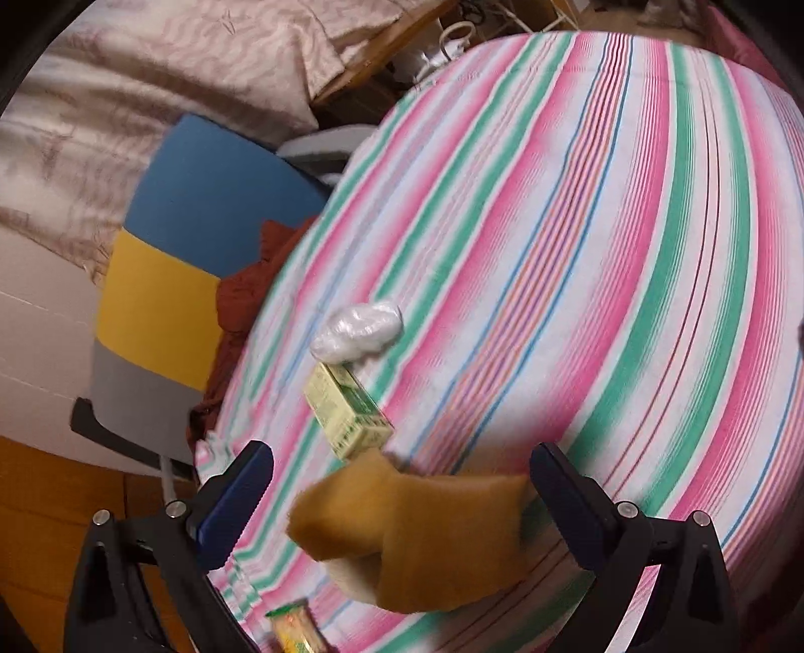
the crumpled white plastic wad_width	38 millimeters.
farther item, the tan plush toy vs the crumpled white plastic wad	The crumpled white plastic wad.
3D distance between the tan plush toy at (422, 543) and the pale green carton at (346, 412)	109 millimeters.
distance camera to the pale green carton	193 millimeters.
